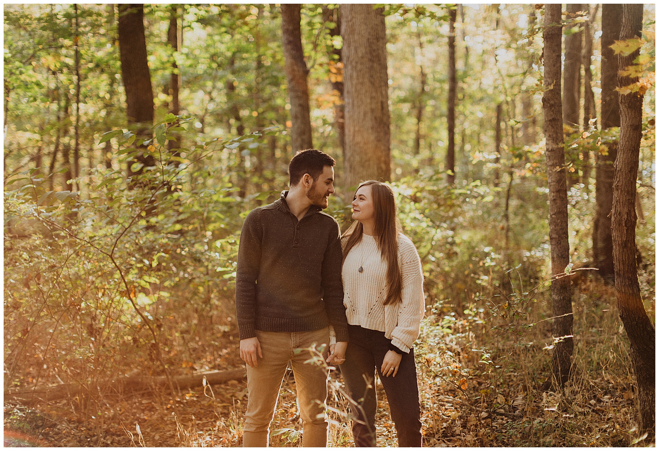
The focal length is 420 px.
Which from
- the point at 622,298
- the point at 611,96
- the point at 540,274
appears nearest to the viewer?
the point at 622,298

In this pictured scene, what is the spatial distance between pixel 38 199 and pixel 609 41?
23.7 feet

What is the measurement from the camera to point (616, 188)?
3.30 m

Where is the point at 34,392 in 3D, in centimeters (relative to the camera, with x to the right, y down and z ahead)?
(-282, 160, 402)

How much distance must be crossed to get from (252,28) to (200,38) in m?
6.77

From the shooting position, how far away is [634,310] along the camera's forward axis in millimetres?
3195

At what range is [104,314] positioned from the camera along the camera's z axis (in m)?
4.04

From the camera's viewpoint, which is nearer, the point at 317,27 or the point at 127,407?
the point at 127,407

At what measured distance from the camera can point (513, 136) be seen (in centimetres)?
1419

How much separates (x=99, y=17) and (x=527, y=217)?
36.4 feet

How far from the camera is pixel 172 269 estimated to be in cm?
511

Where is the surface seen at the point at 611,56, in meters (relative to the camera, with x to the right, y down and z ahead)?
(4.08, -2.45, 6.10)

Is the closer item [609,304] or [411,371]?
[411,371]

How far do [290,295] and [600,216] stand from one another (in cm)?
595

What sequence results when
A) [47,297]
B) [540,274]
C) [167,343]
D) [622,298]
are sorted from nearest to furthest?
[622,298] → [47,297] → [167,343] → [540,274]

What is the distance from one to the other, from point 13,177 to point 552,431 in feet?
24.1

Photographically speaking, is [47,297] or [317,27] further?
[317,27]

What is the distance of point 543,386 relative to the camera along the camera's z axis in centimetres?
405

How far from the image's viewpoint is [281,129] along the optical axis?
167 inches

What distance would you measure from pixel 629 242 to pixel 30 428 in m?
5.44

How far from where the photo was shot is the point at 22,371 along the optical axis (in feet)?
13.1

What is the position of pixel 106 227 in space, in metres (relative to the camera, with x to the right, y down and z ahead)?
(-2.26, 0.02, 4.27)

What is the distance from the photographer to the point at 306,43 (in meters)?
10.6
